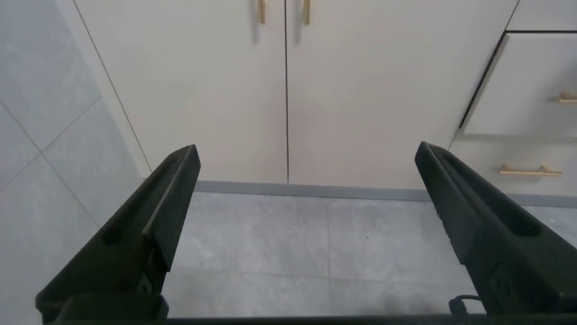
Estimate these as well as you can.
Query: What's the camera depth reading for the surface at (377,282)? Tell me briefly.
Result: Somewhere near 76.8 centimeters.
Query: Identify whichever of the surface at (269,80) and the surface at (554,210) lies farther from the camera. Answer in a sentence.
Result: The surface at (554,210) is the more distant one.
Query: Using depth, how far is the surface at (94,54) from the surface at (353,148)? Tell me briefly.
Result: About 63.3 centimeters apart.
